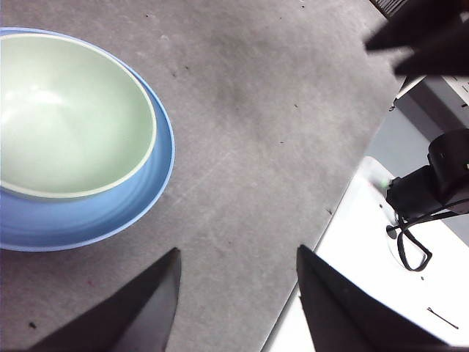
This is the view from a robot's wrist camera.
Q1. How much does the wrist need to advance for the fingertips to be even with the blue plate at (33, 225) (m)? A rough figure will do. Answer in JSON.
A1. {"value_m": 0.10}

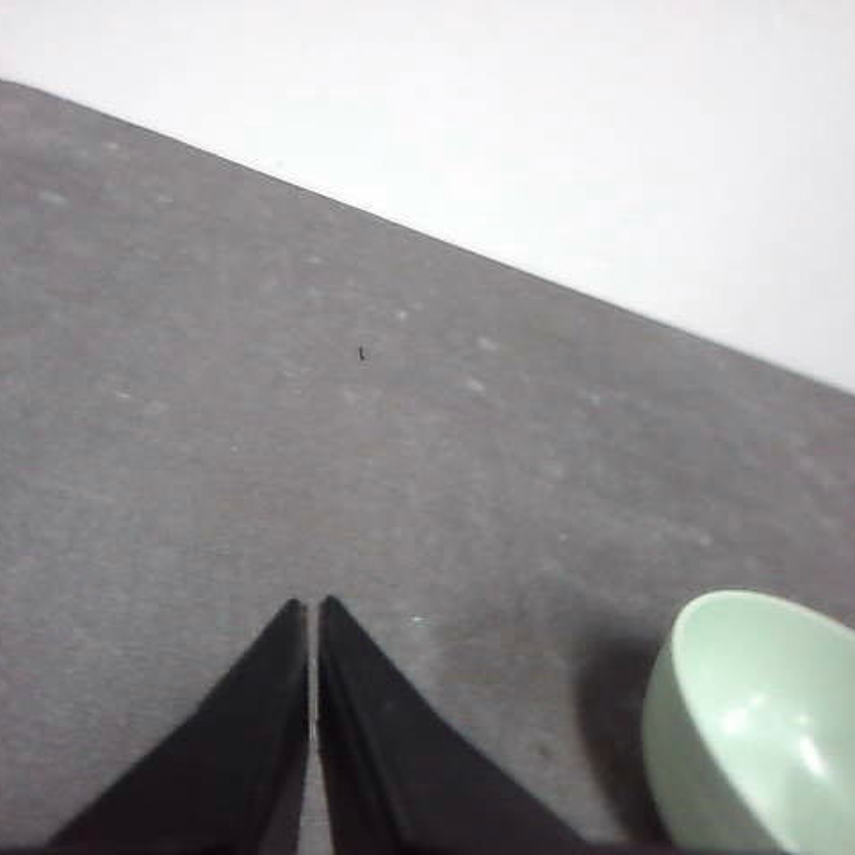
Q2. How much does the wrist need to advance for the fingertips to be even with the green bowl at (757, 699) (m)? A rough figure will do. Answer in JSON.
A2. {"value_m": 0.14}

